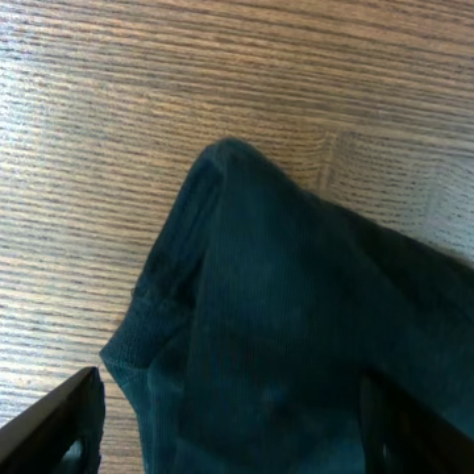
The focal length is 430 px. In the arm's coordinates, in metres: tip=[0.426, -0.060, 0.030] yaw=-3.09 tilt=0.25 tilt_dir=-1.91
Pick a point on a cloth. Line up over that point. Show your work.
Cloth: at (294, 302)
Going straight down, the gripper lands at: (223, 343)
Gap right in the image ≈ 0.019 m
Gap up in the image ≈ 0.012 m
Image right, in the arm's axes = (cos(yaw), sin(yaw)) = (cos(-3.09), sin(-3.09)) = (-0.999, -0.052)
Image up, in the arm's axes = (-sin(yaw), cos(yaw)) = (0.052, -0.999)
Move = gap right × image right + gap up × image up = 0.019 × (-0.999, -0.052) + 0.012 × (0.052, -0.999) = (-0.018, -0.013) m
Goal = tip + move = (0.426, -0.060) + (-0.018, -0.013) = (0.408, -0.073) m
Length of the move = √((-0.018)² + (-0.013)²) = 0.022 m
Lined up already (within 0.02 m)? 0.022 ≥ 0.02, so no
